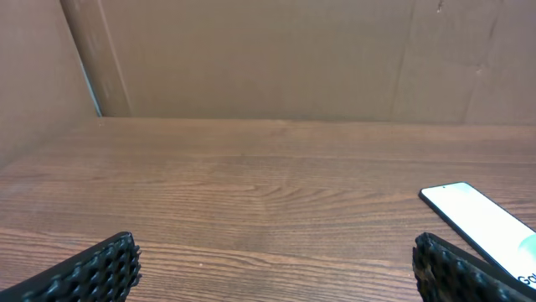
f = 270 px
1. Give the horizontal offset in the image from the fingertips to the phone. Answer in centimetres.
25.5 cm right
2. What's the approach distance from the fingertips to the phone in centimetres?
about 15.7 cm
